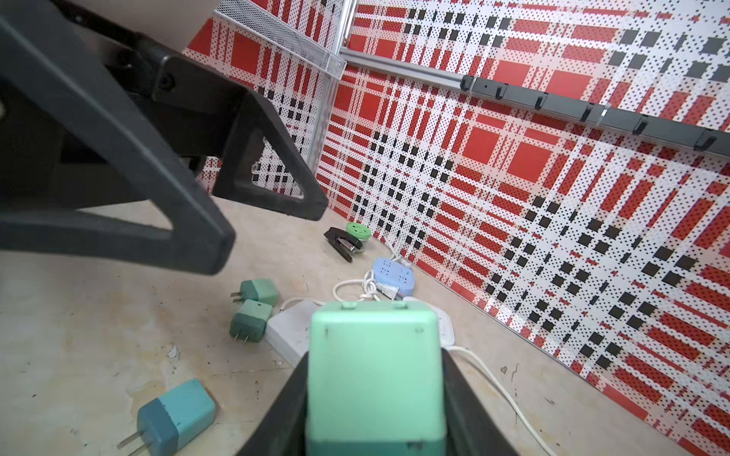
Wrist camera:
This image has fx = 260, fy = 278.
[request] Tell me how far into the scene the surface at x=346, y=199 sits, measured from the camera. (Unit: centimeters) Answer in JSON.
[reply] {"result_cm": 91.3}
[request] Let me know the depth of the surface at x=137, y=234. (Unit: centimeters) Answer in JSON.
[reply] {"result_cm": 7.4}
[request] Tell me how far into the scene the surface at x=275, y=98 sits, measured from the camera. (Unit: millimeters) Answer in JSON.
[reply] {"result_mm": 756}
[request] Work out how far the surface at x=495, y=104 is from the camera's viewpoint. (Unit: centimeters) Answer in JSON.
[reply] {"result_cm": 60.9}
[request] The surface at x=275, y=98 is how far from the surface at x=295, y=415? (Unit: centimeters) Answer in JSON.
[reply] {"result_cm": 83.4}
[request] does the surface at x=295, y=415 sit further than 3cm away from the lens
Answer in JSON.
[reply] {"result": true}
